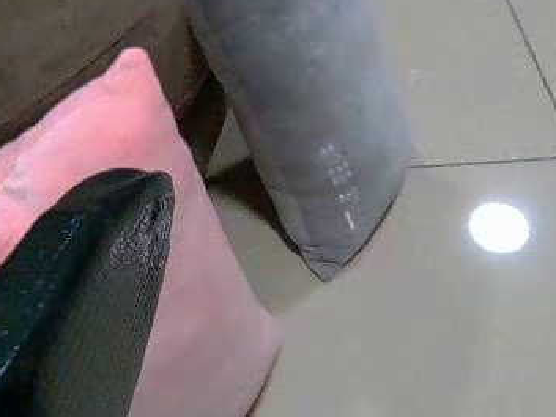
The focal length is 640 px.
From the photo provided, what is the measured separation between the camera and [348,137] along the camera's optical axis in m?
0.638

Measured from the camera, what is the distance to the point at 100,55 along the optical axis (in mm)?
470

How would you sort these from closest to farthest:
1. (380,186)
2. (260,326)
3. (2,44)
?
(2,44) → (260,326) → (380,186)

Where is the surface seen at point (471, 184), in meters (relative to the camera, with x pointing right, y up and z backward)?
(0.242, 0.029, -0.789)

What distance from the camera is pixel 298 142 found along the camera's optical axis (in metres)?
0.616

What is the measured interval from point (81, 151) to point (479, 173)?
546 mm

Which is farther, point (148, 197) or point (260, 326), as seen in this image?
point (260, 326)

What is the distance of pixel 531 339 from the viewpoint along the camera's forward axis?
0.670m

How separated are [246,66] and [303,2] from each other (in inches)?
2.90

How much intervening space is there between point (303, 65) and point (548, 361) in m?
0.393

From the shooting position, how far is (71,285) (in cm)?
7.0

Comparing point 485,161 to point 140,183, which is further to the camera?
point 485,161

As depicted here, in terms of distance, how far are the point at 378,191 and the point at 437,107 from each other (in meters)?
0.222

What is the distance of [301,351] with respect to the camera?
68.1 cm

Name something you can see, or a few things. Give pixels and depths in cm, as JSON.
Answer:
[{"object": "pink pillow", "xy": [203, 332], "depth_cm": 48.9}]

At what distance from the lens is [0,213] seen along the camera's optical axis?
1.230 feet

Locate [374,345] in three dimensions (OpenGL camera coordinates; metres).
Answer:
(0.100, -0.141, -0.679)

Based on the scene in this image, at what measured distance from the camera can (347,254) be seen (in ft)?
2.355
